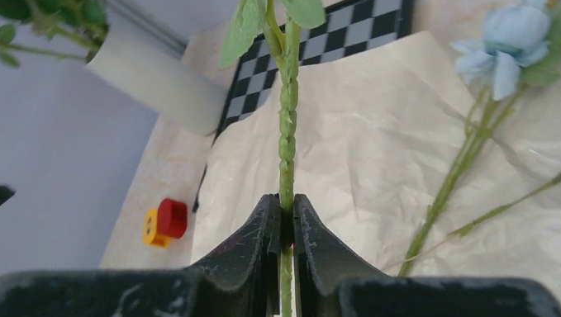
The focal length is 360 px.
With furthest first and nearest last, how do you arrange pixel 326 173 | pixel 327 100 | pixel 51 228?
pixel 51 228
pixel 327 100
pixel 326 173

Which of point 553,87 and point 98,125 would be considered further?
point 98,125

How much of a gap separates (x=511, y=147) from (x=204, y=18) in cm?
69.0

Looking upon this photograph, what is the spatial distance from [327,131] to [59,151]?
60.5 centimetres

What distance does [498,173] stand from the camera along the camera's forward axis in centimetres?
28.9

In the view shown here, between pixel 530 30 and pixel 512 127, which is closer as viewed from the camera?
pixel 530 30

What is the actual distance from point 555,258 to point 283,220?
0.791 feet

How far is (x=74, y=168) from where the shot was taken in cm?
75.3

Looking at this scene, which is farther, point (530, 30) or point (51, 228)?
point (51, 228)

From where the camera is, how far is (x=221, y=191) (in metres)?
0.50

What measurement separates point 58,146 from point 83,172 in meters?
0.07

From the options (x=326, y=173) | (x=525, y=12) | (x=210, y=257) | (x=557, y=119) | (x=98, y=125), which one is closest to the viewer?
(x=210, y=257)

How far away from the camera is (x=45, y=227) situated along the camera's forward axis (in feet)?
2.36

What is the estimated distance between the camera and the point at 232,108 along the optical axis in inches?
22.91

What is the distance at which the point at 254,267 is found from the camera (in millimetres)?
75

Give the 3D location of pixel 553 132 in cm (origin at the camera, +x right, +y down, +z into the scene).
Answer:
(22.1, -2.1, 27.6)

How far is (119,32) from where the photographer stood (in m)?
0.50

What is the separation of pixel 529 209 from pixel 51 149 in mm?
794

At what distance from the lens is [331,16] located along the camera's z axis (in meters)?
0.50

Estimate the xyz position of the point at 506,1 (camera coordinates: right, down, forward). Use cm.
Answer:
(23.2, -16.1, 34.9)

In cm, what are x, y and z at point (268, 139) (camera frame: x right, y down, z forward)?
(-1.5, -2.4, 45.0)

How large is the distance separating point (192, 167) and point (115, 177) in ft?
0.90

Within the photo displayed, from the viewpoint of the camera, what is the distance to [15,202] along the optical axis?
68.5 cm
